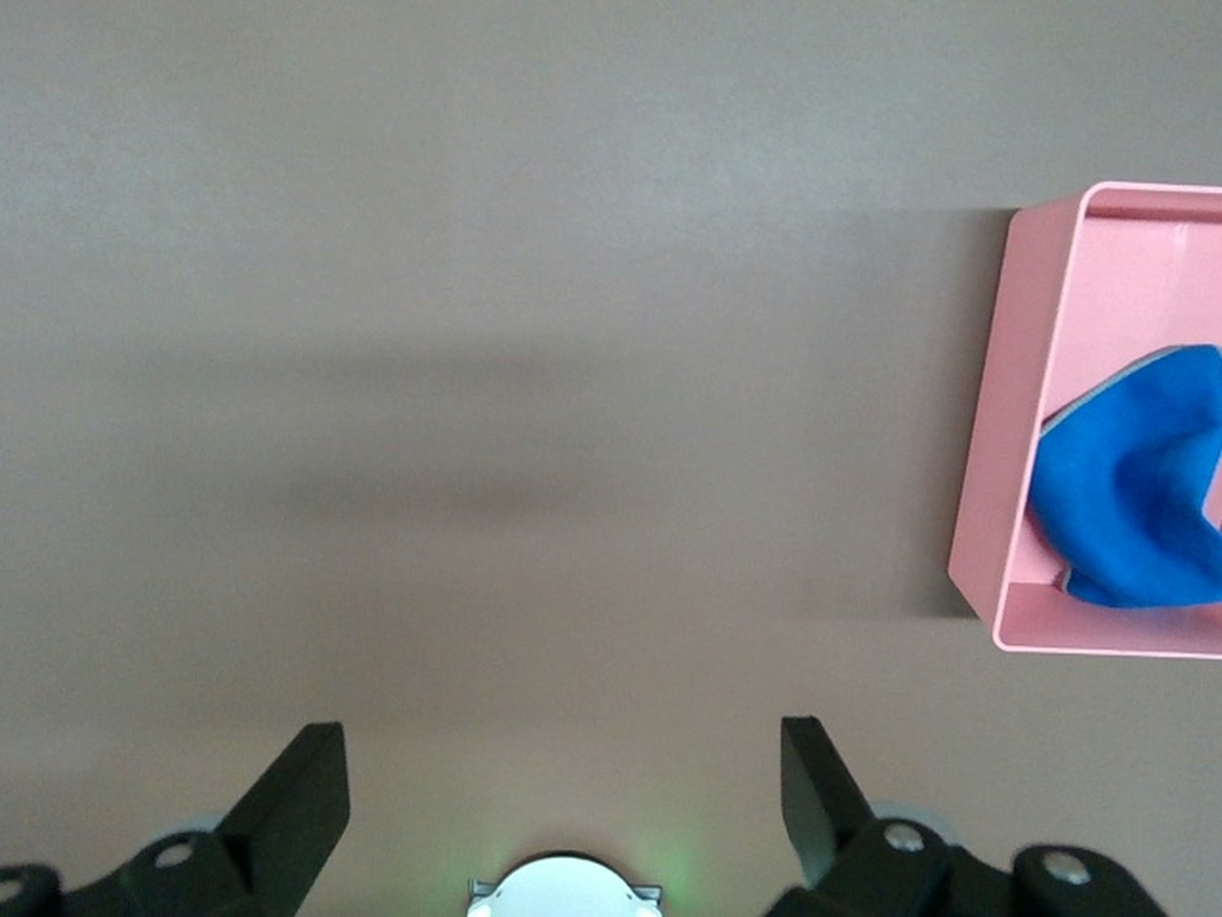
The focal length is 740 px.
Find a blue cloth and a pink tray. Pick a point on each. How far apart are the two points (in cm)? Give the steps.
Blue cloth: pixel (1127, 459), depth: about 57.9 cm
Pink tray: pixel (1114, 268), depth: about 55.9 cm
Offset in the image plane: about 14.8 cm
Depth offset = 57.9 - 55.9 = 2.0 cm
Total distance = sqrt(offset in the image plane^2 + depth offset^2) = sqrt(14.8^2 + 2.0^2) = 14.9 cm
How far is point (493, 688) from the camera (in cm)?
66.0
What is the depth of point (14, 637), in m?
0.648
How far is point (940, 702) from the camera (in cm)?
66.3
